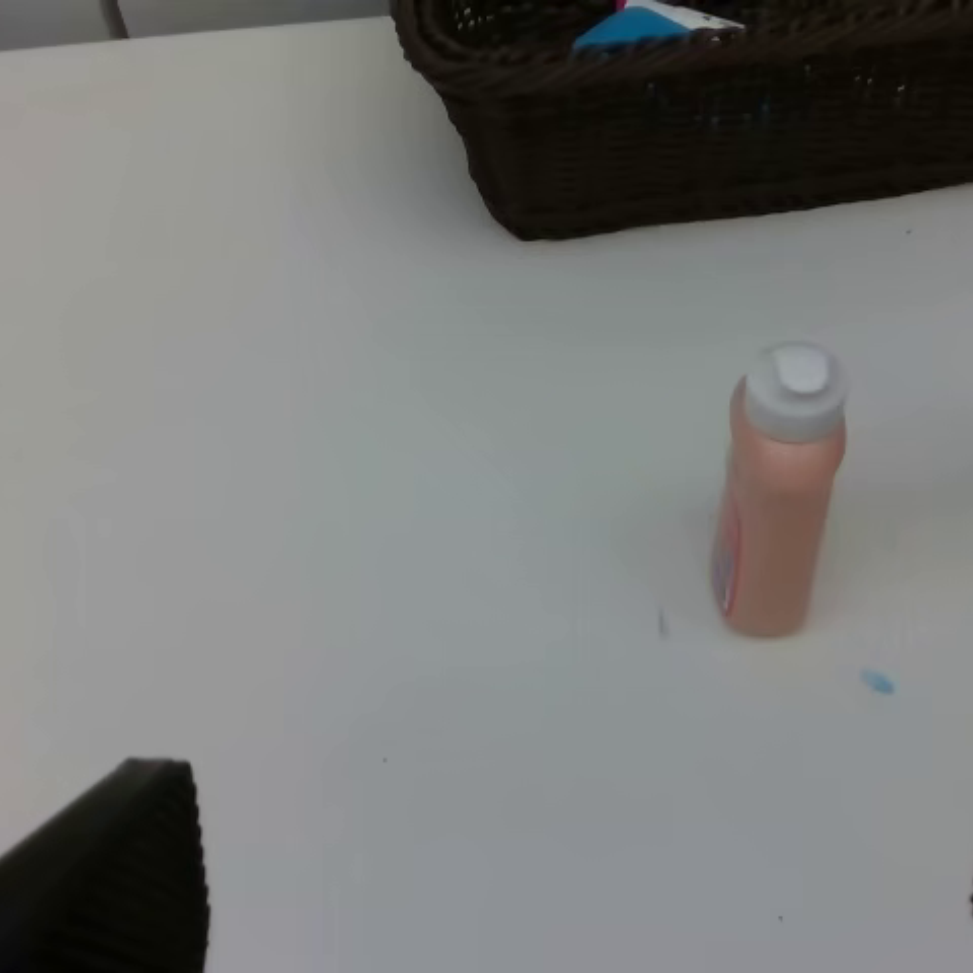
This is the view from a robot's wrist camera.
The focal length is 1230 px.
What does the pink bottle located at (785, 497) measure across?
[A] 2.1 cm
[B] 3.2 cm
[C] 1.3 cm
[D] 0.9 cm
[B]
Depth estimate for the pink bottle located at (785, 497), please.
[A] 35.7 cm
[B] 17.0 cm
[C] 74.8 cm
[A]
